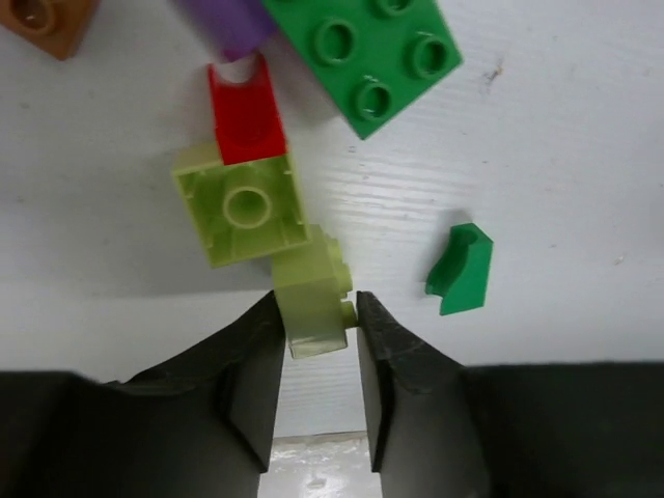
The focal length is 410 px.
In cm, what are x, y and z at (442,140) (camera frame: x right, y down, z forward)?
(3.7, -3.9, 13.9)

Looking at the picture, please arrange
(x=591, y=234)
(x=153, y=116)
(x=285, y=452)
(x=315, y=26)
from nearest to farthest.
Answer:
(x=315, y=26), (x=153, y=116), (x=591, y=234), (x=285, y=452)

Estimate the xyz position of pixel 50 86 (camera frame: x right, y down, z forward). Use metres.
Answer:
(-0.075, -0.045, 0.106)

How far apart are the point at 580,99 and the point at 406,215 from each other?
0.240 feet

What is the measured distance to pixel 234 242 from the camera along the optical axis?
12.1 centimetres

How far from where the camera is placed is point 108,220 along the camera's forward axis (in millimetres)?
129

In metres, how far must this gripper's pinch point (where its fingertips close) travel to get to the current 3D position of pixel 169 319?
0.058

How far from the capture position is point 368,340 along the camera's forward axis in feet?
0.342

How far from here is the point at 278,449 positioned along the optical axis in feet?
0.691

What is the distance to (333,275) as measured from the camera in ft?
0.408

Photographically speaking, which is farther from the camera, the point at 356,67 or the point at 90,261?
the point at 90,261

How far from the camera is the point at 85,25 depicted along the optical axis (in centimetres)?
9.8

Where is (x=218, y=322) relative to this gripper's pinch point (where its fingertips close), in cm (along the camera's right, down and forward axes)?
(-4.0, 1.0, 1.0)

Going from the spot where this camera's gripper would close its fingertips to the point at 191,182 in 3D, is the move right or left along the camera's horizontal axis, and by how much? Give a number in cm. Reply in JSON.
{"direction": "left", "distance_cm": 3.3}

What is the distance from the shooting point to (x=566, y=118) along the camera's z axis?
14.5cm

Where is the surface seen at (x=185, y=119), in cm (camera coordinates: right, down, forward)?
(-4.4, -3.9, 11.8)

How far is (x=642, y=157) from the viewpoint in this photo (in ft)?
0.530

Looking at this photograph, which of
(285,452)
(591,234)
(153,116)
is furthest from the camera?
(285,452)

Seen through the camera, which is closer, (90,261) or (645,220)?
(90,261)

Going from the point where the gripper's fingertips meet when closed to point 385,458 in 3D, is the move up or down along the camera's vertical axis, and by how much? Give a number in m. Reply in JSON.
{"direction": "down", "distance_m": 0.028}

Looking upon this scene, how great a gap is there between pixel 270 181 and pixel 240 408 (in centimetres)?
6.1

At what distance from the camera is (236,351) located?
0.298 ft

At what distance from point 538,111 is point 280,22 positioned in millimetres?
100

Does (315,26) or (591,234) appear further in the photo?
(591,234)

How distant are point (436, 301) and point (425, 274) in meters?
0.017

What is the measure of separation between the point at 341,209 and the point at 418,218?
3.1 cm

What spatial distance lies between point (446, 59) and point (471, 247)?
7.4cm
